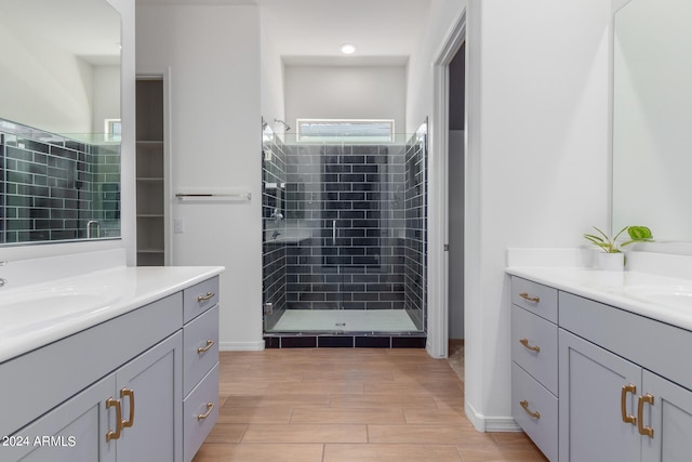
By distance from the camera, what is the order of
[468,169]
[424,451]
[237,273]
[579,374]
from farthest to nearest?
[237,273] > [468,169] > [424,451] > [579,374]

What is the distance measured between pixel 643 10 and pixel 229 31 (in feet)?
9.22

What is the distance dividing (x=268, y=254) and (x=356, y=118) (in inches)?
83.0

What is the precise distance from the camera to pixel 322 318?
12.1ft

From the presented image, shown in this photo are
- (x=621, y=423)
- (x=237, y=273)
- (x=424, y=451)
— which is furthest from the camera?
(x=237, y=273)

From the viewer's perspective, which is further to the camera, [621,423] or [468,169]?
[468,169]

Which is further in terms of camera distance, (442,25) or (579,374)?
(442,25)

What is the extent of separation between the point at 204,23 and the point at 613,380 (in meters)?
3.57

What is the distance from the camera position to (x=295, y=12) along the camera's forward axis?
3217 mm

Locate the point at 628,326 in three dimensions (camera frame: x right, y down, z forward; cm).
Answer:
(83, 28, 111)

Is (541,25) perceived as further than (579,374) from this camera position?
Yes

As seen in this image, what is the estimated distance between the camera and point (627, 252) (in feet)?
6.07

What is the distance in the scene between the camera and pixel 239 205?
316 cm

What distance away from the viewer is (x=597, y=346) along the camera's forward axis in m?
1.27

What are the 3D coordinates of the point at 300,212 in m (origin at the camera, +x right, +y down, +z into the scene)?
(-0.47, -0.19, 3.90)

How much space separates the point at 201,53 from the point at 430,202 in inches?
89.3

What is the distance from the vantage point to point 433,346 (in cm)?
305

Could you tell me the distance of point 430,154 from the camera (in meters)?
3.07

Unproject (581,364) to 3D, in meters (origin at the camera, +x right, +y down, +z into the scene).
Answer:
(0.84, 0.48, 1.36)

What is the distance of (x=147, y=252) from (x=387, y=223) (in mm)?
2336

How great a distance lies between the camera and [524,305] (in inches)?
70.1

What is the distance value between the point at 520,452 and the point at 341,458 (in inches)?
33.1

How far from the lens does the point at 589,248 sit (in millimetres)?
1946
